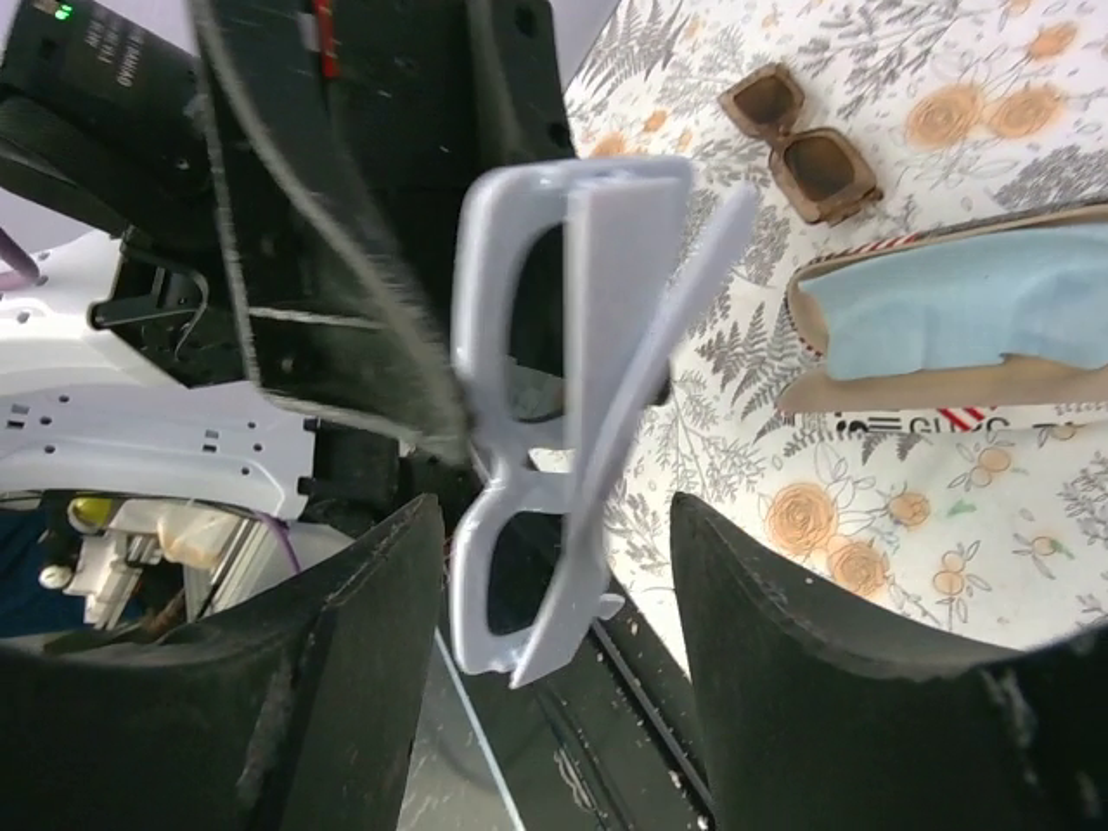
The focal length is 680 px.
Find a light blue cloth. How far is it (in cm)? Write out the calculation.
Location: (975, 302)
Opposite edges: (953, 241), (959, 367)
Apparent size = √((959 − 953)² + (367 − 241)²) = 126 px
Real size ≈ 5.9 cm
Depth = focal length × real size ÷ apparent size = 680 × 5.9 ÷ 126 = 31.8 cm
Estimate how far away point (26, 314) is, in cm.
28.8
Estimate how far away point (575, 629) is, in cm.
17.7
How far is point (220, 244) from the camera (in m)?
0.260
